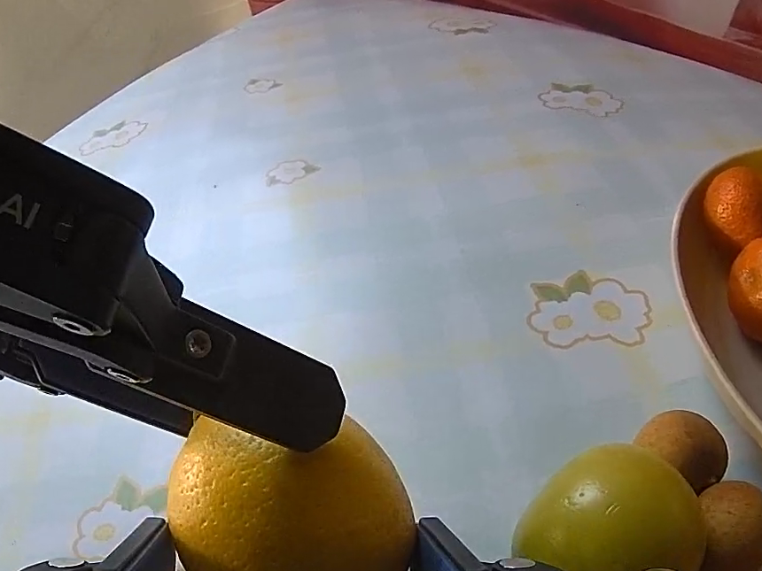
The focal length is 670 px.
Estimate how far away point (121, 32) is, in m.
0.935
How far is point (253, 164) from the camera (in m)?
0.343
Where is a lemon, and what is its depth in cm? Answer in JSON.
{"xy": [296, 543], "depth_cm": 11.5}
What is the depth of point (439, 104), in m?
0.348
